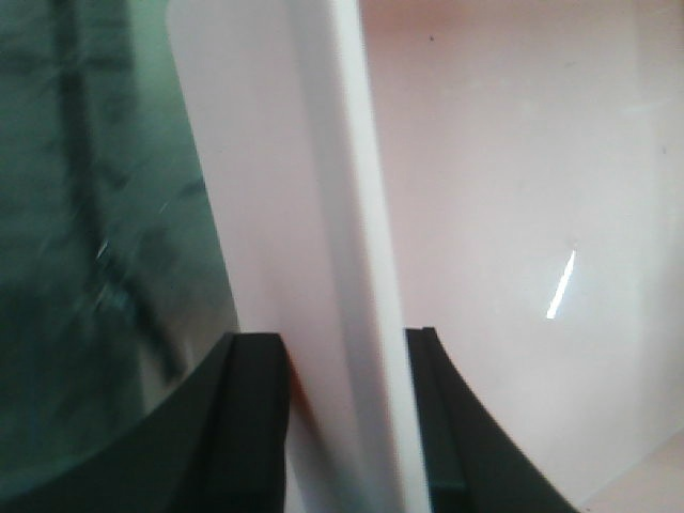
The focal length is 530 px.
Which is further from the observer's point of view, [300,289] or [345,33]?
[300,289]

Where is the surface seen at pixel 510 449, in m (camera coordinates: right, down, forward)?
(0.025, 0.030, 0.074)

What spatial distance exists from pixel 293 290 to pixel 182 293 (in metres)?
0.230

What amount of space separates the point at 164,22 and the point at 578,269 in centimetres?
30.2

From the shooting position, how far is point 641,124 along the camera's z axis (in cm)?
25.4

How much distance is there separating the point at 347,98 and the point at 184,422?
54 millimetres

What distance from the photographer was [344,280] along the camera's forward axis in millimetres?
87

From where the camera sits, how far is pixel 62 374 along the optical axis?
10.85 inches

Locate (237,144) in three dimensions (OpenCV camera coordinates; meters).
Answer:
(-0.023, -0.021, 0.127)

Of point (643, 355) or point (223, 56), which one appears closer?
point (223, 56)

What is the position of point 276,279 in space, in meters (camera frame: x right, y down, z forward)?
(-0.013, 0.011, 0.119)

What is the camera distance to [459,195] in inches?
8.50

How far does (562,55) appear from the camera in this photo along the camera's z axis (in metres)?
0.234

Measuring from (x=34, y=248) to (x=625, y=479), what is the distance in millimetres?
310

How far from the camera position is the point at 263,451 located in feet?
0.250

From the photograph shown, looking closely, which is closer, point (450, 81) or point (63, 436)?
point (450, 81)

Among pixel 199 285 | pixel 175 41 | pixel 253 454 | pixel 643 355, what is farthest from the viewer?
pixel 199 285

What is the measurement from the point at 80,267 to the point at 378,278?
0.249 meters

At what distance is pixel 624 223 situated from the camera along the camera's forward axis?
261 millimetres

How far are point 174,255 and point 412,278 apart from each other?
0.175 m

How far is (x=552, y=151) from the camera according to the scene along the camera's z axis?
9.30 inches

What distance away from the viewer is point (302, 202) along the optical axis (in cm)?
9.7

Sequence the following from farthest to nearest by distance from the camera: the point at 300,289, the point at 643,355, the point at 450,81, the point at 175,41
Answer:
the point at 643,355
the point at 450,81
the point at 175,41
the point at 300,289
